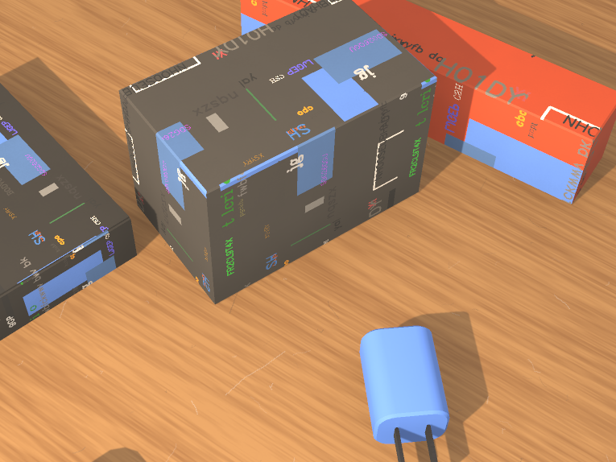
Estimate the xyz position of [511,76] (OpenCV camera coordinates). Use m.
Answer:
(0.096, -0.073, 0.499)

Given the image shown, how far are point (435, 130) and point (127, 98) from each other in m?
0.164

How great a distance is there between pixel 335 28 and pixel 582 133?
0.121 meters

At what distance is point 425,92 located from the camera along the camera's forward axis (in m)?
0.454

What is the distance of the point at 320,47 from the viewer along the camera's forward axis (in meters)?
0.461

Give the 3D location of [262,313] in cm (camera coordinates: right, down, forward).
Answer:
(-2.0, 3.6, 46.7)

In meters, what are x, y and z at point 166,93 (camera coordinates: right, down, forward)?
(-0.059, -0.057, 0.441)

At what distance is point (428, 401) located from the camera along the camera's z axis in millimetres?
414

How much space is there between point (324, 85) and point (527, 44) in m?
0.180

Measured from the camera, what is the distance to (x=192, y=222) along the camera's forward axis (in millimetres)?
440

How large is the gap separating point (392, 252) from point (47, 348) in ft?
0.525

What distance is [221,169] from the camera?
416 millimetres

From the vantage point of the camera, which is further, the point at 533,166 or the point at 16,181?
the point at 533,166

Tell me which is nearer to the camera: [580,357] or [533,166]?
[580,357]

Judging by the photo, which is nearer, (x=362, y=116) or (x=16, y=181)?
(x=362, y=116)

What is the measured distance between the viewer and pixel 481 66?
0.502 meters

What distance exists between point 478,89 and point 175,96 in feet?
0.475

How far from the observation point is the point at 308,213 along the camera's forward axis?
1.521 feet

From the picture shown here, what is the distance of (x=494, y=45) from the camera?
0.512m

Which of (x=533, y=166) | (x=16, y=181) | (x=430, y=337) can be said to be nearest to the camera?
(x=430, y=337)

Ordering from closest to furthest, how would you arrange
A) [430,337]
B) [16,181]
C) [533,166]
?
[430,337] < [16,181] < [533,166]

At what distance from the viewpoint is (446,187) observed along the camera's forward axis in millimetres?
515

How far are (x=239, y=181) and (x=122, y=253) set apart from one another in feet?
0.287
